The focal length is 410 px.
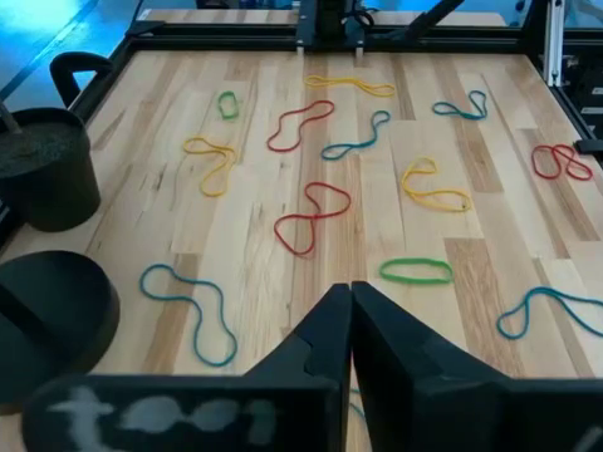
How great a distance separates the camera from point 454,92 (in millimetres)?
644

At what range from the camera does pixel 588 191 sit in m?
0.490

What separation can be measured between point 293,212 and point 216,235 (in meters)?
0.091

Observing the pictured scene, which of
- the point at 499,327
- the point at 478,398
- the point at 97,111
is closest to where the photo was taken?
the point at 478,398

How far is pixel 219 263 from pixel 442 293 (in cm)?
23.2

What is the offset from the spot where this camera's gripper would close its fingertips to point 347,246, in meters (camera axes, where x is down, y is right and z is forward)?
(0.003, 0.036, 0.335)

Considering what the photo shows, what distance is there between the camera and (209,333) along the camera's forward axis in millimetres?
380

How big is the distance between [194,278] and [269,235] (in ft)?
0.306

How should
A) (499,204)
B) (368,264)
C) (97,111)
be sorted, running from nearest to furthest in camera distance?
(368,264) < (499,204) < (97,111)

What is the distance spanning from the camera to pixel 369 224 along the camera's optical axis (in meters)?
0.464

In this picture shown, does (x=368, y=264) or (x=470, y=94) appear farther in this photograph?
(x=470, y=94)

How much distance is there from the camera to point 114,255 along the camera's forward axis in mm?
445

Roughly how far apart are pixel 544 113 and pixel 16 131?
2.242 ft

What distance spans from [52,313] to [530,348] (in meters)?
0.434

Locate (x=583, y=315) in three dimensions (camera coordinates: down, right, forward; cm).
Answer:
(8.7, 27.3, 37.9)

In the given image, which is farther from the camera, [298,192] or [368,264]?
[298,192]

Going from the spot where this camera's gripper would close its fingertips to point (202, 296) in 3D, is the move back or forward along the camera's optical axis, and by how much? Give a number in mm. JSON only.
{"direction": "forward", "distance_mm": 298}

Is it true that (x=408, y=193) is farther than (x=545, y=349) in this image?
Yes

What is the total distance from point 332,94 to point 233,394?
0.653 metres

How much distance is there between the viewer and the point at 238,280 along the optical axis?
41.9 centimetres

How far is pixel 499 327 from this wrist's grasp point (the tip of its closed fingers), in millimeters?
324

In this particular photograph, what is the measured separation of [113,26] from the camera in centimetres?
252.1

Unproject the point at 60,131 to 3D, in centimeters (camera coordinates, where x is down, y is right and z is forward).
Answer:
(-10.4, -26.3, 45.2)

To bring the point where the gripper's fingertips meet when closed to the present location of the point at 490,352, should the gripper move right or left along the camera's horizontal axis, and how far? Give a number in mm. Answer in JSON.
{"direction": "right", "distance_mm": 157}

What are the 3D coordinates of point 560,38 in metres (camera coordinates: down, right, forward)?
(-0.308, 0.426, 0.648)

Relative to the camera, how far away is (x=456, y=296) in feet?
1.303

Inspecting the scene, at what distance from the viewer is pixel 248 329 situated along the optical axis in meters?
0.382
